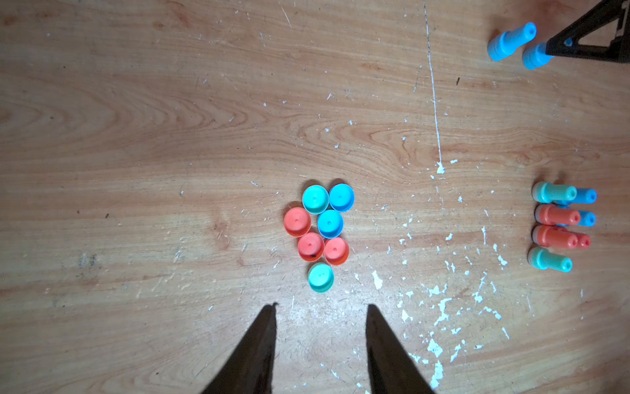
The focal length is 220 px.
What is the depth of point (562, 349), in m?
0.311
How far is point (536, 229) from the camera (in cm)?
28.8
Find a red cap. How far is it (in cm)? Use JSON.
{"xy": [335, 249], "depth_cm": 22.4}
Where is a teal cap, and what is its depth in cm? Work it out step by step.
Location: (320, 273)
Endpoints: (321, 262), (321, 292)
Span in pixels = 292 - 262 = 30 px
Actual span: about 2.9 cm
Depth = focal length * actual span / span in pixels = 220 * 2.9 / 30 = 21.3 cm
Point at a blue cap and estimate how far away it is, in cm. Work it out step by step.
Location: (342, 193)
Endpoints: (341, 183), (341, 211)
Span in pixels = 211 - 183 = 28 px
Actual span: about 2.7 cm
Depth = focal length * actual span / span in pixels = 220 * 2.7 / 28 = 21.2 cm
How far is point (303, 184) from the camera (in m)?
0.218
